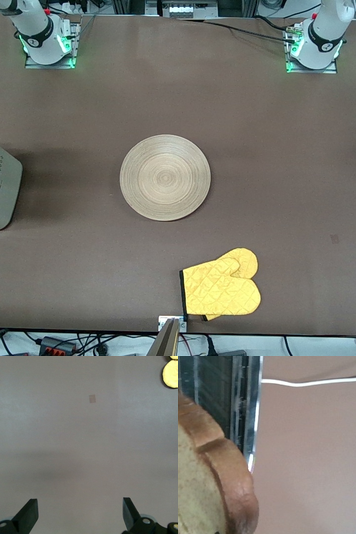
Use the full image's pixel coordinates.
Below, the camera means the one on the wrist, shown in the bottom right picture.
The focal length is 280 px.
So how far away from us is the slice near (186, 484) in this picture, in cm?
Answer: 16.9 centimeters
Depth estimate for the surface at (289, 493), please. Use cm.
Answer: 69.4 centimeters
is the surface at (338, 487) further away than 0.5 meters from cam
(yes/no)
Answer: yes
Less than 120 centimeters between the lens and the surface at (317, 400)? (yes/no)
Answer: yes
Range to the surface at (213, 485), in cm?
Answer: 13.9 centimeters
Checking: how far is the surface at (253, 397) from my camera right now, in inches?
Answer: 11.4 inches
